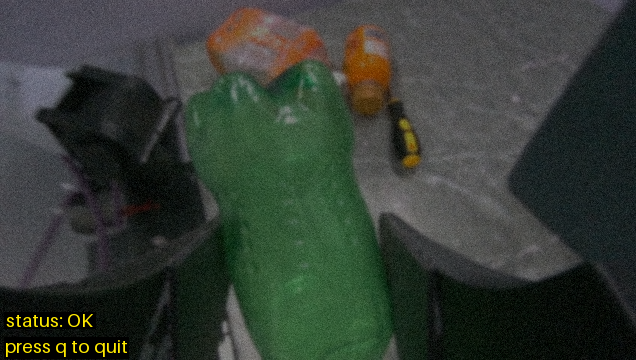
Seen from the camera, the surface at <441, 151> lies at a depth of 403 millimetres.
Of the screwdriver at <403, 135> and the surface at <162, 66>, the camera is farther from the surface at <162, 66>.
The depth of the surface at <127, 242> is 349 millimetres.
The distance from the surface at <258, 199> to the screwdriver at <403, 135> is 299 millimetres.
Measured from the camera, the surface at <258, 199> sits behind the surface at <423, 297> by 31 millimetres.
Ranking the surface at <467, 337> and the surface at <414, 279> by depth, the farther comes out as the surface at <414, 279>.
